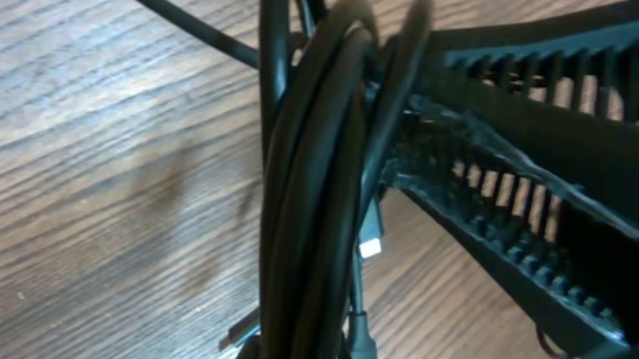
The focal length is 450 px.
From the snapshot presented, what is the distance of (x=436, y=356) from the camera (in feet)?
0.94

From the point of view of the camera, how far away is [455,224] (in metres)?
0.12

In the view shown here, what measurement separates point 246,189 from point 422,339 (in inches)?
5.94

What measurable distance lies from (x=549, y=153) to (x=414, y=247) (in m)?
0.20

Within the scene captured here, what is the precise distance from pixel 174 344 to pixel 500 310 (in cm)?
22.0

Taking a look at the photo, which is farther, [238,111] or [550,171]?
[238,111]

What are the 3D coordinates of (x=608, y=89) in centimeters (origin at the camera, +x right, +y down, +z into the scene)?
(6.8, -2.1, 11.0)

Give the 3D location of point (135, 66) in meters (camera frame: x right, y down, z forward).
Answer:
(-0.086, -0.053, 0.203)

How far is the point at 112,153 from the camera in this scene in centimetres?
19.9

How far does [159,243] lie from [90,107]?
0.07 metres

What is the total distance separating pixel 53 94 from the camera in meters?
0.19

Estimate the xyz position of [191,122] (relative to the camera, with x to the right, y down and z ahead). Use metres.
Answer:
(-0.063, -0.028, 0.215)

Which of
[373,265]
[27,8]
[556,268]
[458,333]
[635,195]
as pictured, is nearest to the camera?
[635,195]

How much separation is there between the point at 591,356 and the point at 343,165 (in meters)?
0.10

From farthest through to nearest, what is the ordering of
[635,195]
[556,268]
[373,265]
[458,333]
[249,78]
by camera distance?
[458,333], [373,265], [249,78], [556,268], [635,195]

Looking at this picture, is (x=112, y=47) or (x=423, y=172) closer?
(x=423, y=172)

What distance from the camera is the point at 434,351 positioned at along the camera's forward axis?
286mm

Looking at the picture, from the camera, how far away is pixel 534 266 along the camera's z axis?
111 mm

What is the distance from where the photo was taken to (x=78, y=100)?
19.2 cm

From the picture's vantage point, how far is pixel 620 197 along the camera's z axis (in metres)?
0.08

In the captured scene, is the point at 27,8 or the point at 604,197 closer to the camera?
the point at 604,197

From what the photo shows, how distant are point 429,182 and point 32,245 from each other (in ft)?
0.56

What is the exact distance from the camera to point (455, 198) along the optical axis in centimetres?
12.0
